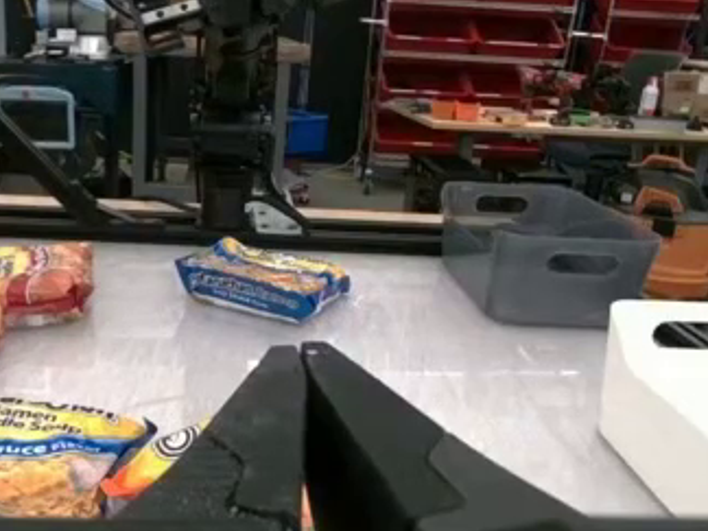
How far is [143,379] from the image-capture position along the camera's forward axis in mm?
464

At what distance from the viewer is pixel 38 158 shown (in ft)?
2.237

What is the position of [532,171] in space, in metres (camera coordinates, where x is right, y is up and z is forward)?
(0.737, 0.402, 3.181)

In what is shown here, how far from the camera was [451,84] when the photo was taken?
4.102 m

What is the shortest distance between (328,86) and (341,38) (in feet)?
0.979

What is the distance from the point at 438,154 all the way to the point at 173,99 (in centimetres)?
126.1

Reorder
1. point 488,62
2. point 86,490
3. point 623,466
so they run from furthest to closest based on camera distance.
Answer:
point 488,62, point 623,466, point 86,490

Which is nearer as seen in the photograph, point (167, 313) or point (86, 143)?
point (167, 313)

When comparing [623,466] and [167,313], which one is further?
[167,313]

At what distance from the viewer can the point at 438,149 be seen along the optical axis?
3.463m

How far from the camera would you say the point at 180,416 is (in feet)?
1.403

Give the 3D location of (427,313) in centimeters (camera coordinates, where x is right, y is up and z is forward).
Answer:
(6.0, -4.1, 63.4)

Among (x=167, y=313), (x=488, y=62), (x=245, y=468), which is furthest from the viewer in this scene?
(x=488, y=62)

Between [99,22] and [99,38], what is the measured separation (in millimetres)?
62

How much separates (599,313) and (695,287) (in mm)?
2543

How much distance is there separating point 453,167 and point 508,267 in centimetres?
262.2

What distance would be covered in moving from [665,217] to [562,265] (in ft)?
8.367

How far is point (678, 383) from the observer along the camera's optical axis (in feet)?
1.615

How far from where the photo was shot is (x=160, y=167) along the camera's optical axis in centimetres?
281.4

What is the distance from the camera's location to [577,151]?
331.5cm

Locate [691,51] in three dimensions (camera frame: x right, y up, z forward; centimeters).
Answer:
(172.1, 111.7, 399.9)

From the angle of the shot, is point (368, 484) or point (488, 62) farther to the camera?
point (488, 62)

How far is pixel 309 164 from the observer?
4.577 metres
